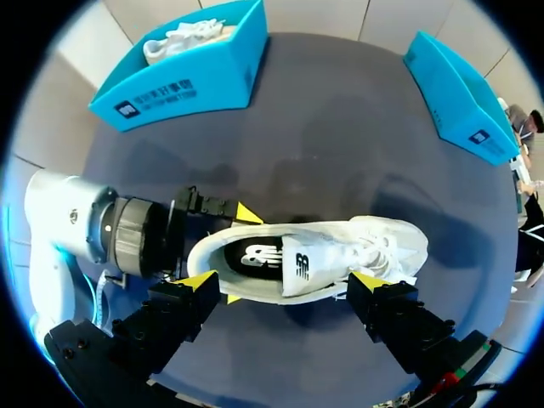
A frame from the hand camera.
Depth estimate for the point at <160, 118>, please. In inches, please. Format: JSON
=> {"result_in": 10.8}
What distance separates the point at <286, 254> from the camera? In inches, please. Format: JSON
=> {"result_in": 5.4}
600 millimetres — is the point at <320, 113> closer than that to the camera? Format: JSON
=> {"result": true}
